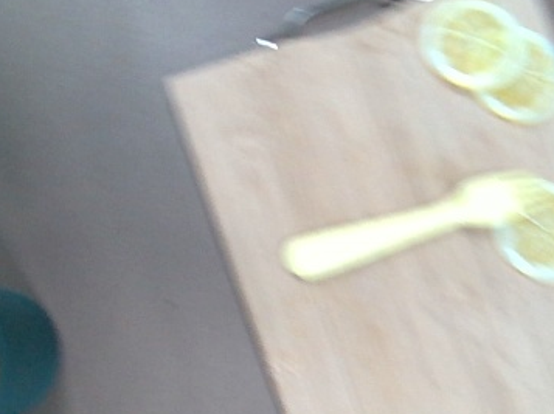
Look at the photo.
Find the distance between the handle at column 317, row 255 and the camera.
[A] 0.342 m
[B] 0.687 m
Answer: A
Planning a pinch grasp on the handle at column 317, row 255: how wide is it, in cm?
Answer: 2.3 cm
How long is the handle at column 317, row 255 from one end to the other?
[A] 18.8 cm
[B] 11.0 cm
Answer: B
